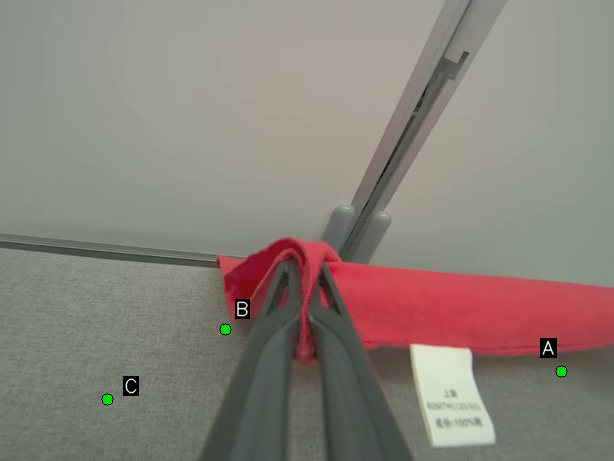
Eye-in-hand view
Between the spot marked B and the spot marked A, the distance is 25.3 cm.
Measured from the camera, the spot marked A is 22.8 cm away.
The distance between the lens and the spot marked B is 18.7 cm.
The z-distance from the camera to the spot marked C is 14.1 cm.
